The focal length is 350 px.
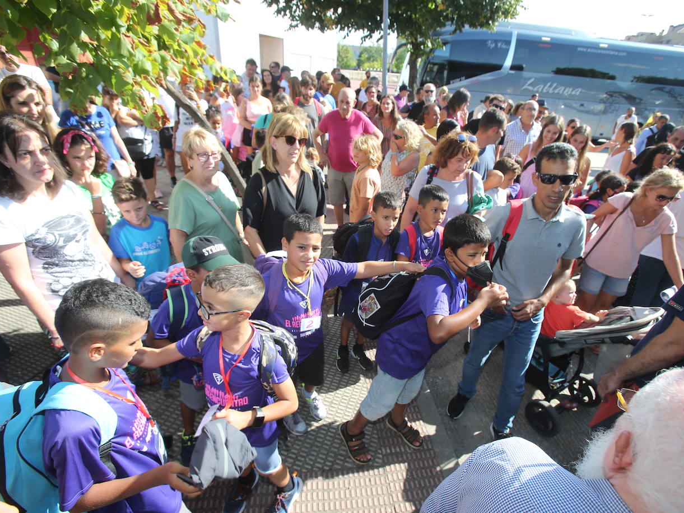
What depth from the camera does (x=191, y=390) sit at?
2.32 metres

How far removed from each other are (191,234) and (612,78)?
18492mm

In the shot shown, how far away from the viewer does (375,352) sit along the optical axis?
3.54m

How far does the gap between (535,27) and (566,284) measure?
16333 mm

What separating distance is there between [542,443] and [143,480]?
9.13 feet

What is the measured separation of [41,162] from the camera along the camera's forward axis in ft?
7.06

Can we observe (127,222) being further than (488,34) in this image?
No

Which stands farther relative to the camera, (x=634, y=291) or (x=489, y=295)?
(x=634, y=291)

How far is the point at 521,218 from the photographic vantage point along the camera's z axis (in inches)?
92.9

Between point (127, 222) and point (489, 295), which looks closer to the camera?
point (489, 295)

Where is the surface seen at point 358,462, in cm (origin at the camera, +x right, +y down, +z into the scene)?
(12, 143, 244)

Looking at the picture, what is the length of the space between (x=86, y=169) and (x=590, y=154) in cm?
1796

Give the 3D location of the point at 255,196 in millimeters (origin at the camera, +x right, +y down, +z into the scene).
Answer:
(-679, -474, 2834)

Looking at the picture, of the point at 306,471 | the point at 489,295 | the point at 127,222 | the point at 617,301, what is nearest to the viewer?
the point at 489,295

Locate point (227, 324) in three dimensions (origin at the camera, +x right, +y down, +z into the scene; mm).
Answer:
(-543, 326, 1713)

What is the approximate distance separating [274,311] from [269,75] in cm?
1103

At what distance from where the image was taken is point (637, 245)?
124 inches

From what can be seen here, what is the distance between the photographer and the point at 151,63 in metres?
2.27

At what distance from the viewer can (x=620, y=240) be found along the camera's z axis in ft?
10.4

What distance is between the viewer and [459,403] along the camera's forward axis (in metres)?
2.85

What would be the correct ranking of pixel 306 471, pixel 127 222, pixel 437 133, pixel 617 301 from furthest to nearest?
1. pixel 437 133
2. pixel 617 301
3. pixel 127 222
4. pixel 306 471

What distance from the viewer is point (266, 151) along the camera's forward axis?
2901 millimetres

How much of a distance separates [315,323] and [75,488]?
57.2 inches
